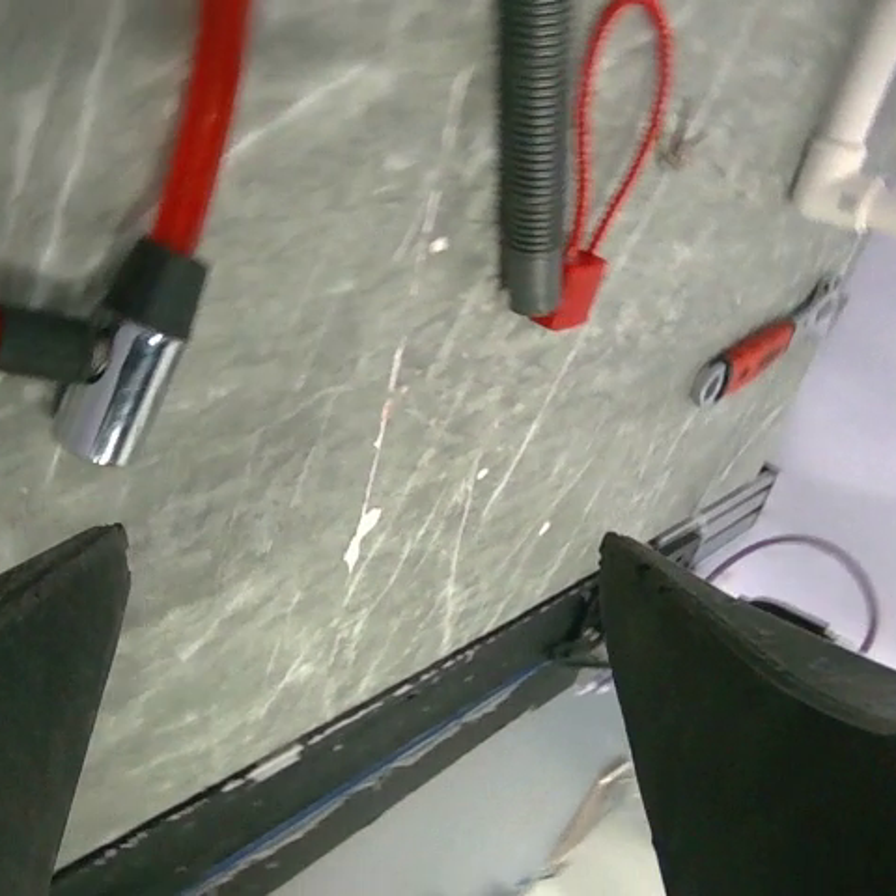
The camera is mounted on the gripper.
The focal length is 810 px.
1. If you want to line up with the grey hose at (538, 75), is it a left or a right move? Answer in JSON.
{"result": "right"}
2. Robot self-check: advance 100 millimeters in gripper direction; still short of the grey hose at (538, 75)? Answer in JSON.
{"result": true}
